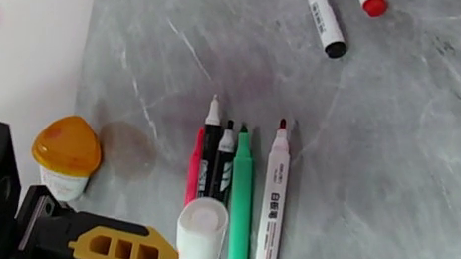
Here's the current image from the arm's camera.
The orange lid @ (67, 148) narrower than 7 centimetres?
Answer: no
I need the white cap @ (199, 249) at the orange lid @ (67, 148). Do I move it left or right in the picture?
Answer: left
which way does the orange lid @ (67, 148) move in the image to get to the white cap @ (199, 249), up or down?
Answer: down
